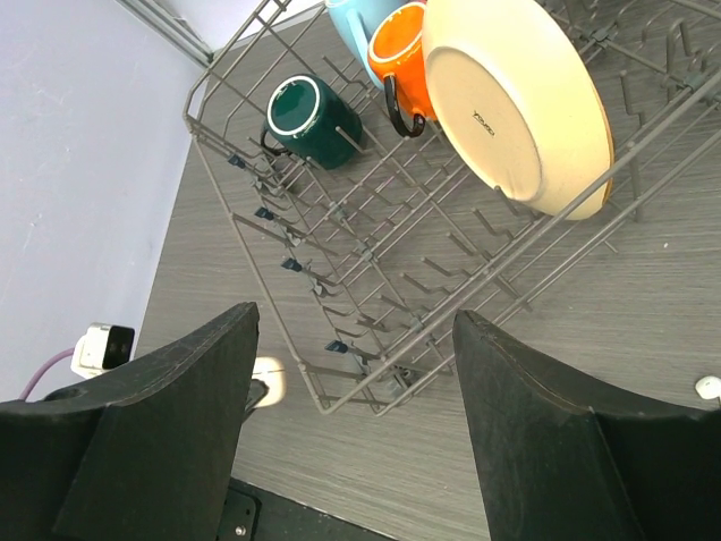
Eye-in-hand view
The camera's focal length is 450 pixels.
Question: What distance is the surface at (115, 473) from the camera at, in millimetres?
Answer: It's roughly 66mm from the lens.

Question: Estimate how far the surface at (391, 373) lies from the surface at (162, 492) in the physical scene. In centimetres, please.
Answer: Roughly 38.1cm in a straight line.

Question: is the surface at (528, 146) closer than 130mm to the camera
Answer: no

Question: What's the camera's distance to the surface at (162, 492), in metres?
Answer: About 0.081m from the camera.

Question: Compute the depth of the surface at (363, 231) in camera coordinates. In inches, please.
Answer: Close to 21.0in.

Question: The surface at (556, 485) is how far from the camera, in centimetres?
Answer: 7.2cm, roughly.

